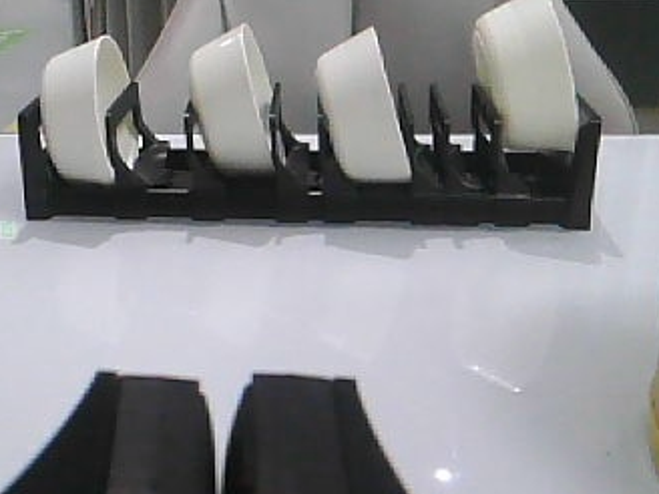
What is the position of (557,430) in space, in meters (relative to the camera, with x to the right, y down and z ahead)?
(0.105, 0.085, 0.477)

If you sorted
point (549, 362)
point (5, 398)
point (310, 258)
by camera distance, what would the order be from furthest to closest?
point (310, 258) → point (549, 362) → point (5, 398)

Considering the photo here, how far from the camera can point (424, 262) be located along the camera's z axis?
65.6 cm

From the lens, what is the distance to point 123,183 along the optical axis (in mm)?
704

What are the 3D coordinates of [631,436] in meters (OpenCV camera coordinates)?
(0.138, 0.087, 0.476)

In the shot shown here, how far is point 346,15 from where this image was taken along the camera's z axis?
1051 mm

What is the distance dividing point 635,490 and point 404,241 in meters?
0.281

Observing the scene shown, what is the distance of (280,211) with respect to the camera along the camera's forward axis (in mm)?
705

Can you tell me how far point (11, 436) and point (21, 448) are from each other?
1.3cm

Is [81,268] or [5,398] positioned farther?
[81,268]

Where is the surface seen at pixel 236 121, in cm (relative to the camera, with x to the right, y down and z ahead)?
(-6.6, -8.9, 69.2)

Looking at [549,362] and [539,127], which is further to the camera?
[539,127]

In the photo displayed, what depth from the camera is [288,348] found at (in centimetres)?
54.2

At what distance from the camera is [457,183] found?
0.713 meters

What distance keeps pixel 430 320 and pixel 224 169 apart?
0.710 feet

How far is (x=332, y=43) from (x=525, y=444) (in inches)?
26.03

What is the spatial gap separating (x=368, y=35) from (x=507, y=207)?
0.156 m

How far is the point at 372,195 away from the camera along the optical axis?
0.702 m

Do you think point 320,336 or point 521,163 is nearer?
point 320,336

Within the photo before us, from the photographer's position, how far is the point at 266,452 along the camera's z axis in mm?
98

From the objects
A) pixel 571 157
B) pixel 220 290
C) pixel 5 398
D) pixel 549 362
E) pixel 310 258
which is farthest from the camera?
pixel 571 157

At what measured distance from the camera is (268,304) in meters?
0.590

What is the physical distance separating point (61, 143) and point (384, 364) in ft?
1.002
